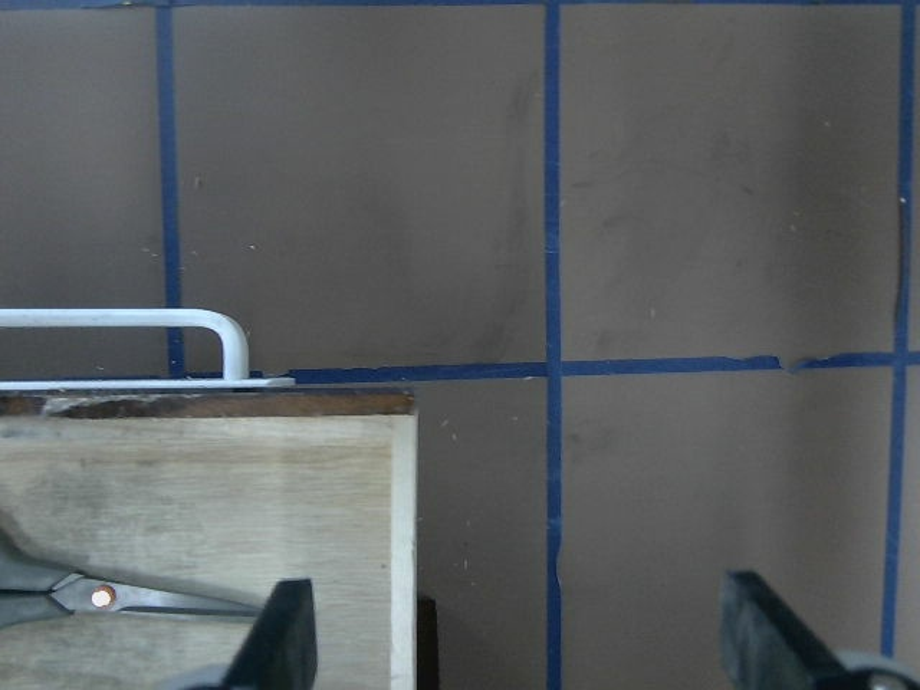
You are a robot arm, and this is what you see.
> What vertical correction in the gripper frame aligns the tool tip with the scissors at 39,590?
It's 7.1 centimeters down in the gripper's frame.
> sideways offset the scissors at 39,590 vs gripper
About 21.1 centimeters left.
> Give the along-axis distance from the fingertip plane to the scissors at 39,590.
Around 14.0 centimeters forward.
